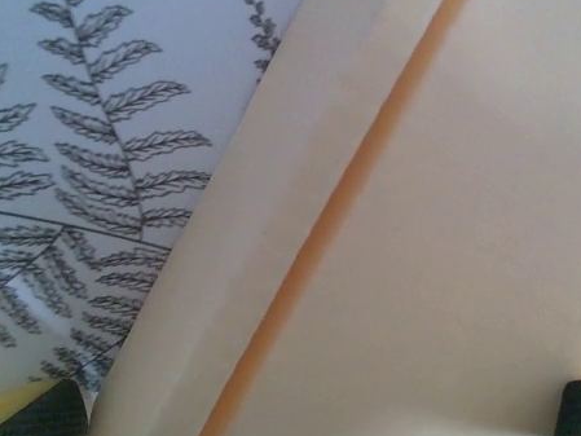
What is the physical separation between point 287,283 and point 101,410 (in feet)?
0.162

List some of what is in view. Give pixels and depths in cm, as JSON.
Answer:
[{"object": "paper box", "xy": [463, 242], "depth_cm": 7.8}]

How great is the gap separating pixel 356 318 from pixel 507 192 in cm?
3.2

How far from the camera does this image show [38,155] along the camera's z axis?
0.084 m

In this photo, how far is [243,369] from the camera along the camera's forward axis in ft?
0.225

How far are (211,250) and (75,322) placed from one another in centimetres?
3.6

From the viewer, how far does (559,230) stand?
8.4 cm

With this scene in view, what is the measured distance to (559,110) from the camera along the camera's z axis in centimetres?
8.0

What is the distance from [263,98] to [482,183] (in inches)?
1.51

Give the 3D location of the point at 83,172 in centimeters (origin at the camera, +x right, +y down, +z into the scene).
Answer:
(-3.5, -0.8, 8.7)

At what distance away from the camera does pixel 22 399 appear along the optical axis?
83 mm

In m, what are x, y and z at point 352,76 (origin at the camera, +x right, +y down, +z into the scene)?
(0.008, -0.018, 0.065)

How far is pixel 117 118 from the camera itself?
8.6 centimetres

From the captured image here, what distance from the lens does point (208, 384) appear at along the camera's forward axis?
67mm

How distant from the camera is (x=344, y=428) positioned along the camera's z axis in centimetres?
7.7

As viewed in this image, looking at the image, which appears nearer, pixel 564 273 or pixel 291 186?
pixel 291 186
